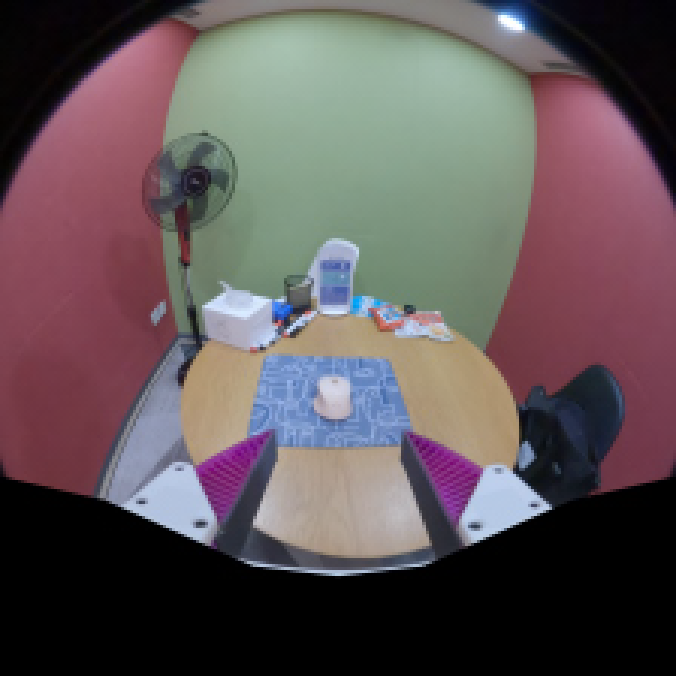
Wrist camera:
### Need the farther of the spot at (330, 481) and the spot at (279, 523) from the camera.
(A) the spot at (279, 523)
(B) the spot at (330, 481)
(B)

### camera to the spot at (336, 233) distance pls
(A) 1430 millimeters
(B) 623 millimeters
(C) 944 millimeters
(A)

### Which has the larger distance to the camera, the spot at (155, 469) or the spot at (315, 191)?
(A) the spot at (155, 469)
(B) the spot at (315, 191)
(B)

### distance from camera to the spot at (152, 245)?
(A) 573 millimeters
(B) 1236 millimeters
(B)

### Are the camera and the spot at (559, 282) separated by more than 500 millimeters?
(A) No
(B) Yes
(B)

